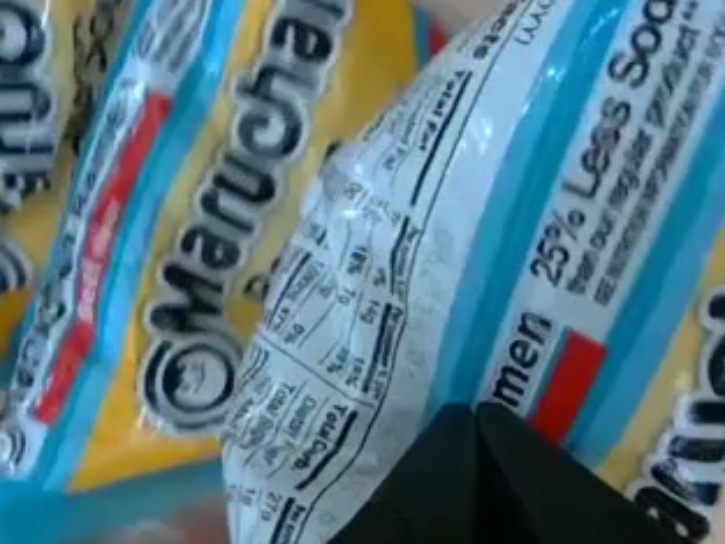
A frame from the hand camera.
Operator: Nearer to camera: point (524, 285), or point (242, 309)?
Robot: point (524, 285)
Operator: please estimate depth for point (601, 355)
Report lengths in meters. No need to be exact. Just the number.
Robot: 0.10
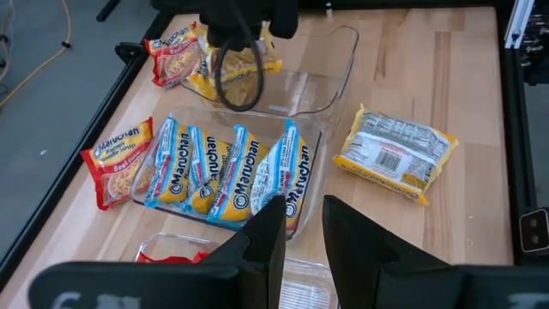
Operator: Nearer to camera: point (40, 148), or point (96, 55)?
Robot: point (40, 148)
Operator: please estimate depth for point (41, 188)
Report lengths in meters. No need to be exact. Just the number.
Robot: 1.75
